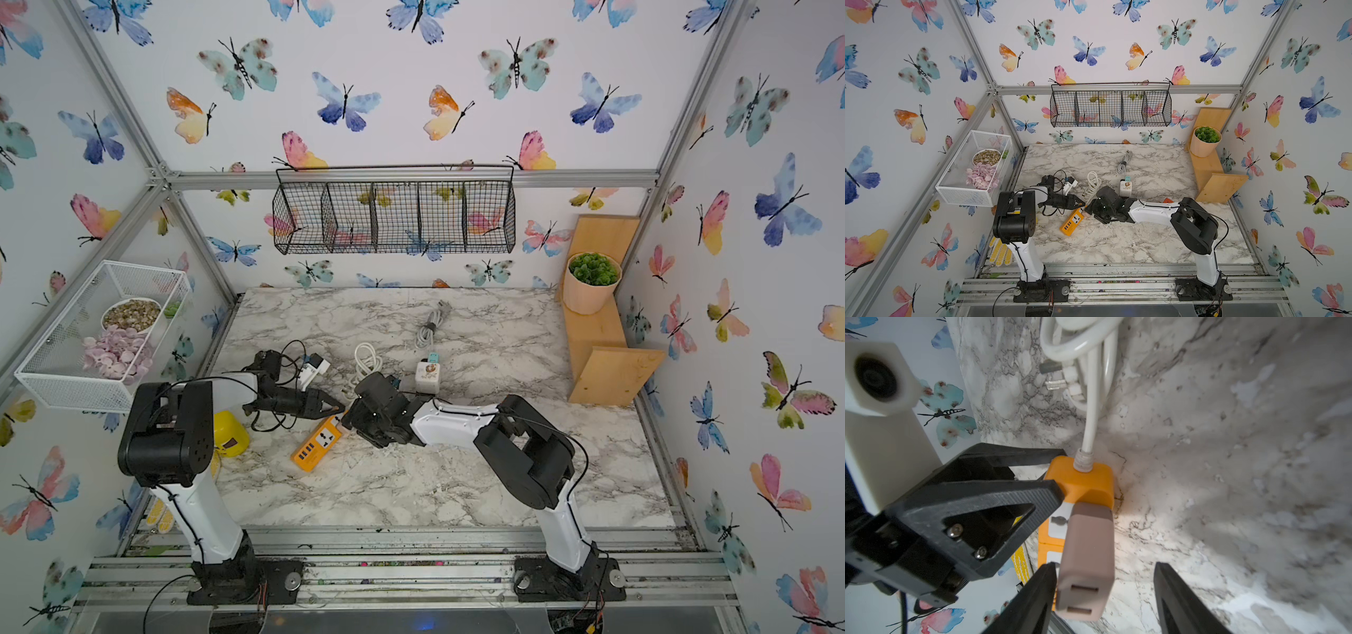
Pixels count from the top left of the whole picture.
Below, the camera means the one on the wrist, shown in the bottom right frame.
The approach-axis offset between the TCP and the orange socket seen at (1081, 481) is 3.5 cm.
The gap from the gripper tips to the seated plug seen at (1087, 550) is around 2.0 cm.
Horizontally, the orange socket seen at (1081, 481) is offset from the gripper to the left.
